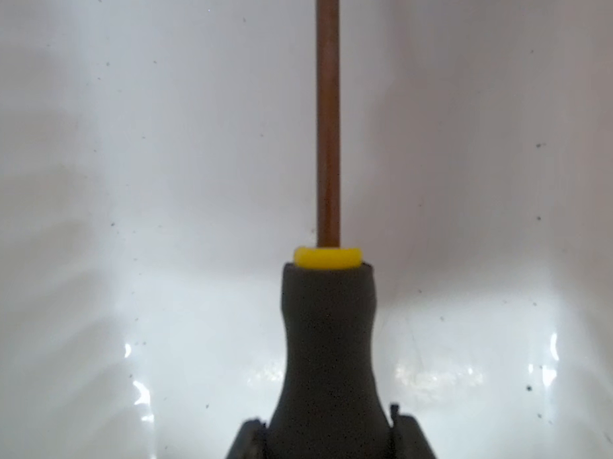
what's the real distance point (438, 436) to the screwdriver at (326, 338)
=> 7.2 cm.
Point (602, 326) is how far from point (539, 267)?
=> 2.2 cm.
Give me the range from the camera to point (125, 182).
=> 13.0 cm.
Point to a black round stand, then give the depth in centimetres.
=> I can't see the black round stand here.
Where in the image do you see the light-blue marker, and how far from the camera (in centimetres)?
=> I don't see a light-blue marker.
